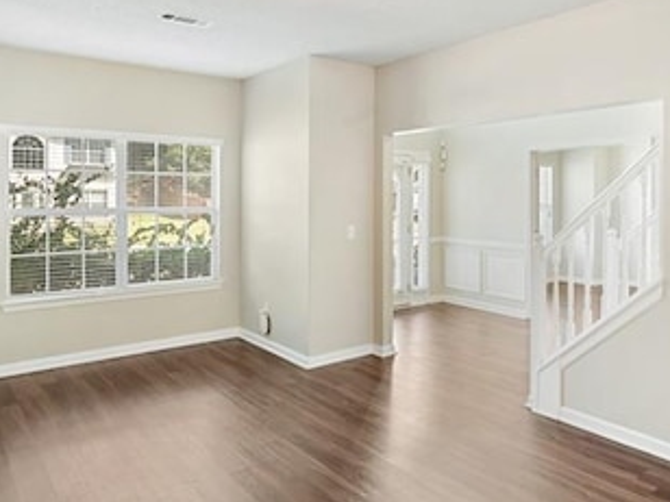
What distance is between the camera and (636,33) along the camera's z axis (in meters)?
3.06

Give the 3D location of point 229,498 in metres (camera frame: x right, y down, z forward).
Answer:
(-0.46, 1.17, 3.13)

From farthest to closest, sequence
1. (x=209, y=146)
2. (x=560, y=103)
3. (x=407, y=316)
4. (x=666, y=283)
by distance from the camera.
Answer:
(x=407, y=316) > (x=209, y=146) > (x=560, y=103) > (x=666, y=283)

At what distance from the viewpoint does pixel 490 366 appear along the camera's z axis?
16.7 ft

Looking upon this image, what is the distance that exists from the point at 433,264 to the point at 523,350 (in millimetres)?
2969

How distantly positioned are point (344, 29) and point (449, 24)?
29.5 inches

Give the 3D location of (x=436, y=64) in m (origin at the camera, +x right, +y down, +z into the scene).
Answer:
(0.83, -1.53, 4.65)

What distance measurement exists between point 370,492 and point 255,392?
5.88 ft

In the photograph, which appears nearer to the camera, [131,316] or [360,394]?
[360,394]

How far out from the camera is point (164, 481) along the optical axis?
3.38m

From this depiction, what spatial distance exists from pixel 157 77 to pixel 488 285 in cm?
459

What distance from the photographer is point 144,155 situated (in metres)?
5.90

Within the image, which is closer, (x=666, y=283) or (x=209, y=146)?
(x=666, y=283)

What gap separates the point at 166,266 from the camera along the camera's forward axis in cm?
610

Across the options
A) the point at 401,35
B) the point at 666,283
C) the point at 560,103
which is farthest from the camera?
the point at 401,35

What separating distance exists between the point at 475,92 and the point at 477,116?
0.62 ft

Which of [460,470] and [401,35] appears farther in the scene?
[401,35]

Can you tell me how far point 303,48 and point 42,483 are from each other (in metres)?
3.29

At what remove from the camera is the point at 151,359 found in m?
5.76

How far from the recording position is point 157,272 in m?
6.06

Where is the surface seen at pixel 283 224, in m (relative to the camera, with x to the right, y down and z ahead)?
(-0.41, -0.25, 5.54)

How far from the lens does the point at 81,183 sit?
5679 mm

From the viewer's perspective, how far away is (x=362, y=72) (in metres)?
5.35
